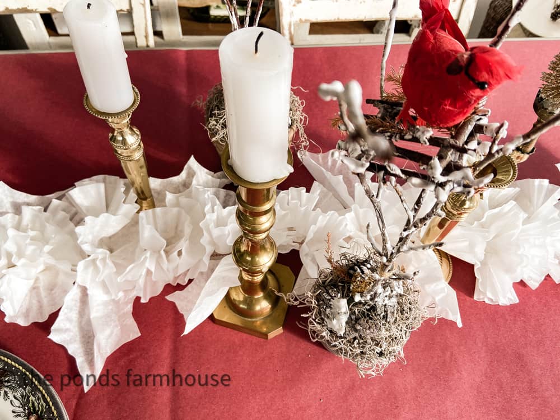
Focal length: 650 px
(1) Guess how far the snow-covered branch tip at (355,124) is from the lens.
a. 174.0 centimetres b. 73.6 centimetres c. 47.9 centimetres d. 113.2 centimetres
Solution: c.
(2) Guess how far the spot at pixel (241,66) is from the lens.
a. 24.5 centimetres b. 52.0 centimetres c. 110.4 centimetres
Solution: b.
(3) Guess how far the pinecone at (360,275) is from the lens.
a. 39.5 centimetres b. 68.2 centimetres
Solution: b.
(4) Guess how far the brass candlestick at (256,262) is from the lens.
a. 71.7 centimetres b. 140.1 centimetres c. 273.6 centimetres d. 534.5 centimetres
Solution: a.
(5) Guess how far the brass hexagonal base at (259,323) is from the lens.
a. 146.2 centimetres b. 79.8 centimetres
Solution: b.
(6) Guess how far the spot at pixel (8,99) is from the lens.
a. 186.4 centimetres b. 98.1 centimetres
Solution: b.
